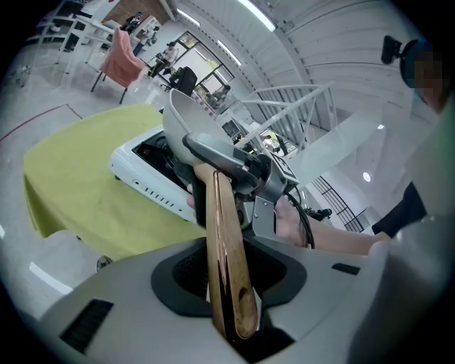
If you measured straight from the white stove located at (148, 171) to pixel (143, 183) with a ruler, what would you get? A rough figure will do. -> About 3 centimetres
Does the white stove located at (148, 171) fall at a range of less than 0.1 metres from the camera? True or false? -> False
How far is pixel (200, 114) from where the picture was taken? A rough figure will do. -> About 35 centimetres
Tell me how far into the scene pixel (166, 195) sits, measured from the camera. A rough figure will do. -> About 21 centimetres
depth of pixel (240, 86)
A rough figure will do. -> About 370 centimetres
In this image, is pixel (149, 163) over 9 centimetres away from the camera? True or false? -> True
